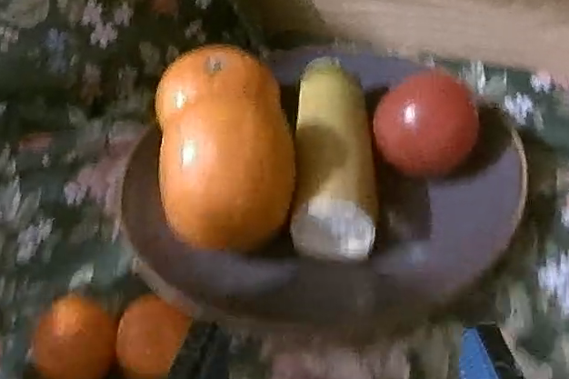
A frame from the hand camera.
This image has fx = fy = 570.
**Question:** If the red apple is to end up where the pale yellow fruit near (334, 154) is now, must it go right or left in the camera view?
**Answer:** left

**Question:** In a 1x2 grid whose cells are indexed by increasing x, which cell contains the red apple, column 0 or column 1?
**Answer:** column 1

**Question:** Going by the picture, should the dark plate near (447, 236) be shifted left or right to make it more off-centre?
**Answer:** right

